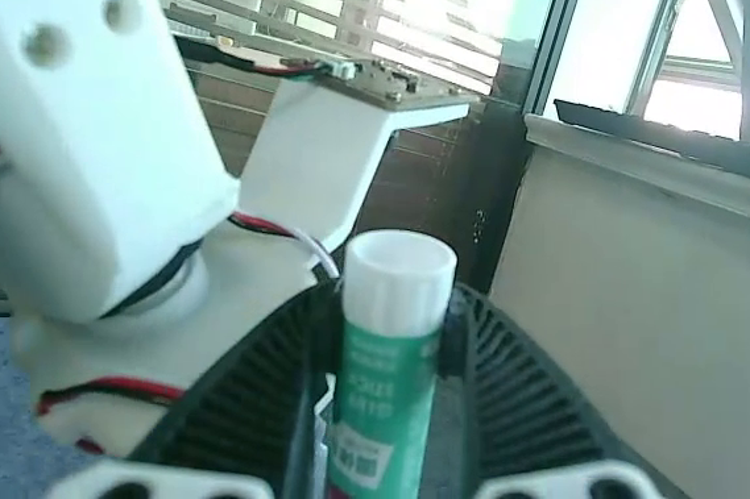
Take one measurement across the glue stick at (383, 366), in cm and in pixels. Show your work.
Actual size ≈ 1.9 cm
Edges: (341, 361), (436, 373)
Size in the image = √((436 - 341)² + (373 - 361)²) = 96 px
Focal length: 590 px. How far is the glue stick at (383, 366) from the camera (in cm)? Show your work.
Distance from the camera = focal length × actual size / size in the image = 590 × 1.9 / 96 = 11.7 cm
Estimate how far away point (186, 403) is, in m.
0.087
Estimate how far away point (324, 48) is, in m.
0.618
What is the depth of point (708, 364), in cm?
48.2
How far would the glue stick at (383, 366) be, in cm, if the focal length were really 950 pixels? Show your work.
Distance from the camera = focal length × actual size / size in the image = 950 × 1.9 / 96 = 18.8 cm
